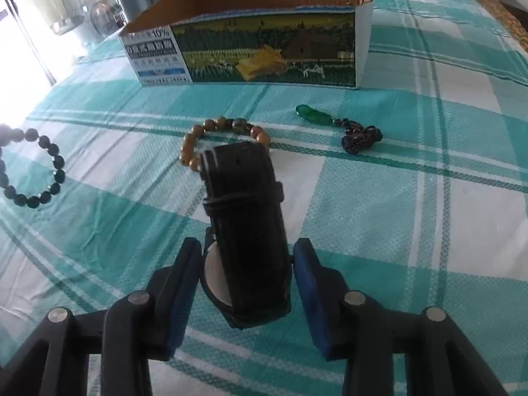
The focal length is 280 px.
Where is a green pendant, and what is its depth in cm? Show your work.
Position in the image: (310, 115)
Endpoints: (295, 108), (331, 123)
Size in pixels = sqrt((331 - 295)**2 + (123 - 108)**2) = 39 px
Real size ~ 3.3 cm
Depth = focal length * real size / size in pixels = 280 * 3.3 / 39 = 23.7 cm
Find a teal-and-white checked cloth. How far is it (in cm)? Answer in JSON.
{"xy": [477, 213], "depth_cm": 14.3}
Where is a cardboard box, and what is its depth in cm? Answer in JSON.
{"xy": [279, 22], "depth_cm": 21.9}
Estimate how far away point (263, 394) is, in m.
0.111
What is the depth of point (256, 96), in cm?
27.2
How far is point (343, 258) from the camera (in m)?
0.153
